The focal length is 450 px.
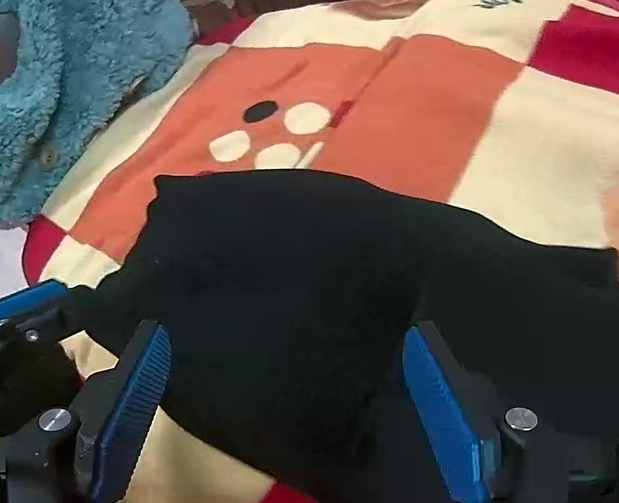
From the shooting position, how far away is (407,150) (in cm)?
25.2

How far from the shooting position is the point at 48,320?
0.160 m

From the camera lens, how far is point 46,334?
159 millimetres

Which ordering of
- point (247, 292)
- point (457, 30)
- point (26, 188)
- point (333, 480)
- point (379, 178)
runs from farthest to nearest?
1. point (26, 188)
2. point (457, 30)
3. point (379, 178)
4. point (247, 292)
5. point (333, 480)

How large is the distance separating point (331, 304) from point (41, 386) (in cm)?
20.1

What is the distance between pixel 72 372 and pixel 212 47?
0.356 metres

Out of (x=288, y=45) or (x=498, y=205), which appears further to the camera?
(x=288, y=45)

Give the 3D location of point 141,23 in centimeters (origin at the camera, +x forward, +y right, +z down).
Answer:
(38.3, -16.7, -22.7)

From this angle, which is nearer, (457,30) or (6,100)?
(457,30)

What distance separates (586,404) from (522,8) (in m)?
0.300

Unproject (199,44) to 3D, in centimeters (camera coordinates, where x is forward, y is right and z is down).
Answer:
(45.6, -12.3, -23.3)

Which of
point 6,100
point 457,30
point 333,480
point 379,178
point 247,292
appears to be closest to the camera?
point 333,480

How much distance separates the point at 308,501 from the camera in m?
0.180

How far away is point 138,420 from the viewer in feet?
0.289

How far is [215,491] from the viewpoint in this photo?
0.194 m

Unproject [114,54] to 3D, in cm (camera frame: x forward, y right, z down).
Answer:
(37.7, -19.0, -19.1)

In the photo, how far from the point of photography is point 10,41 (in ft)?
1.212

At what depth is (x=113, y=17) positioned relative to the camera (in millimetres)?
363

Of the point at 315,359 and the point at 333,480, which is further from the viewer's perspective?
the point at 315,359

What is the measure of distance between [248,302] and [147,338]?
105mm

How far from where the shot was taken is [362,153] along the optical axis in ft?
0.868

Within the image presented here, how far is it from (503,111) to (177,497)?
0.275 m

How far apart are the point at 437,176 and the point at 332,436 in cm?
15.0
